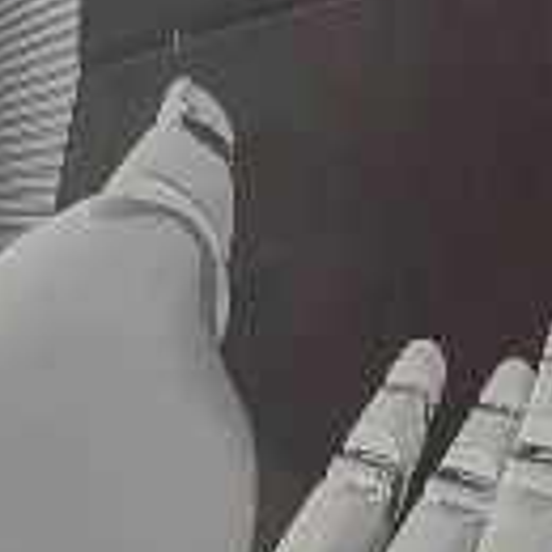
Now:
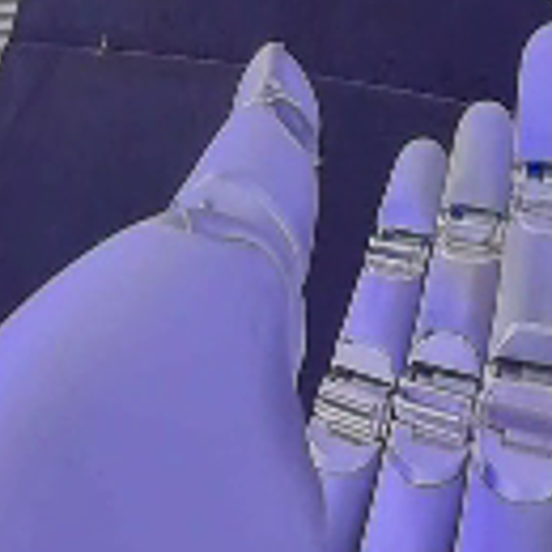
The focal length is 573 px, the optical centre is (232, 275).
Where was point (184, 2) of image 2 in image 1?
out of view
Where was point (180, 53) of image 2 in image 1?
[262, 15]
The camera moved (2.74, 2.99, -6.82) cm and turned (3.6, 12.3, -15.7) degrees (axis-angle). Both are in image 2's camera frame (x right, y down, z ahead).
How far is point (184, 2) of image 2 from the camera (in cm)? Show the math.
In image 1: out of view, so can't triangulate
Depth by eye: about 87.7 cm
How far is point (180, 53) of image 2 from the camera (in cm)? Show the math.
In image 1: (262, 15)
Lens distortion: too large to triangulate
Depth by eye: about 85.8 cm
